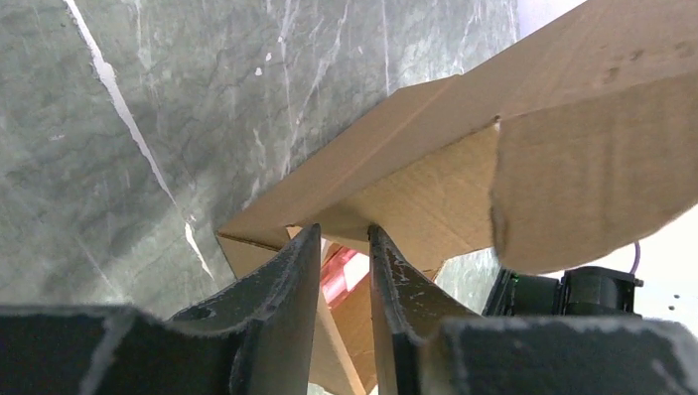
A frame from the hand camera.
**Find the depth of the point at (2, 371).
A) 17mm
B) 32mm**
B

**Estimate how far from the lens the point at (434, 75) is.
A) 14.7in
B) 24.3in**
A

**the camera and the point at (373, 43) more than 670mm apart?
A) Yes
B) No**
B

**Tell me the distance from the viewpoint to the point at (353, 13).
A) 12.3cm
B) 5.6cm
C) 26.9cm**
C

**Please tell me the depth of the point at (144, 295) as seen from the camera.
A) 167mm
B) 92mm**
A

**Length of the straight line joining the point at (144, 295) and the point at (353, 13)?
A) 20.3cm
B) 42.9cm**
A

